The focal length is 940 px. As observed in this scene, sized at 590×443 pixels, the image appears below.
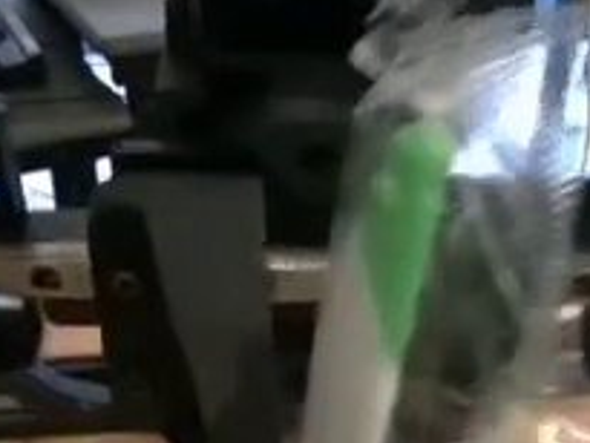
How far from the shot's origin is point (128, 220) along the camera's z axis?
0.15 m

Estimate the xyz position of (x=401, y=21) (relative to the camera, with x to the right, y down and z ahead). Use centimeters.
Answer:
(1.9, -3.6, 17.5)

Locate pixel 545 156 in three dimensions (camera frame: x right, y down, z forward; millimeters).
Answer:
(21, -5, 83)

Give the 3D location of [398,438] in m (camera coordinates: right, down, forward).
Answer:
(0.010, 0.022, 0.093)

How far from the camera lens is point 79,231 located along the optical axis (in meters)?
0.18

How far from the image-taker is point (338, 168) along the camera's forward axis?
0.588ft

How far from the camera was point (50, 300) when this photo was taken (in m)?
0.18

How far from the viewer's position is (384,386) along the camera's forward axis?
0.298 ft

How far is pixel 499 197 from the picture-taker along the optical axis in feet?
0.27

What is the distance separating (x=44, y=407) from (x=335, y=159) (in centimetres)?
52.3

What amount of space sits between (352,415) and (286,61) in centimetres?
10.7

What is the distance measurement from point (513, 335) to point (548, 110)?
0.82 inches

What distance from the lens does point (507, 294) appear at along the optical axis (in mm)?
87

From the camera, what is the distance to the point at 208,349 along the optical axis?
0.14 m

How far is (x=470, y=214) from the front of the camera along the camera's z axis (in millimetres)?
83
